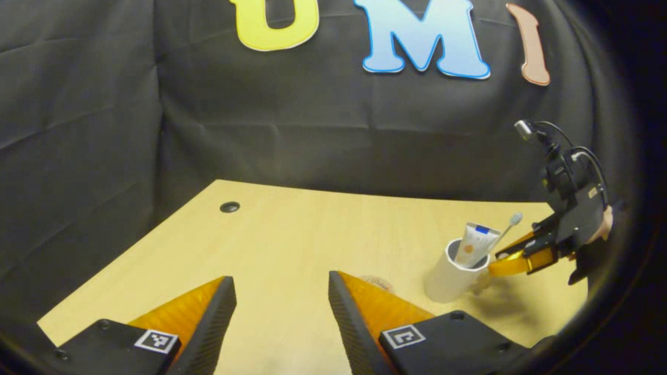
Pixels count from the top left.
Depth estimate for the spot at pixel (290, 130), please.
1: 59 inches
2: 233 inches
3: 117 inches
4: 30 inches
4: 30 inches
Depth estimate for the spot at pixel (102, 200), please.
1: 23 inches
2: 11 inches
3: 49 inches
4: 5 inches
1: 23 inches
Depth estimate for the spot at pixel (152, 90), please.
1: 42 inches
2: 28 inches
2: 28 inches
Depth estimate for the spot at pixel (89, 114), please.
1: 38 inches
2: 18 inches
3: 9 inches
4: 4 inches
2: 18 inches
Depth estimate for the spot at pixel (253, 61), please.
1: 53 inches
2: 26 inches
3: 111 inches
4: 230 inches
2: 26 inches
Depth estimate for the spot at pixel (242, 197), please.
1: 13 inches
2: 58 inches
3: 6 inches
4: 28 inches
4: 28 inches
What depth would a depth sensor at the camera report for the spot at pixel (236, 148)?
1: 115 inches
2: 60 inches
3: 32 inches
3: 32 inches
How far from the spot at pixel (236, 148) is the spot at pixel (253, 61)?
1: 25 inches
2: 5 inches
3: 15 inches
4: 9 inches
3: 15 inches
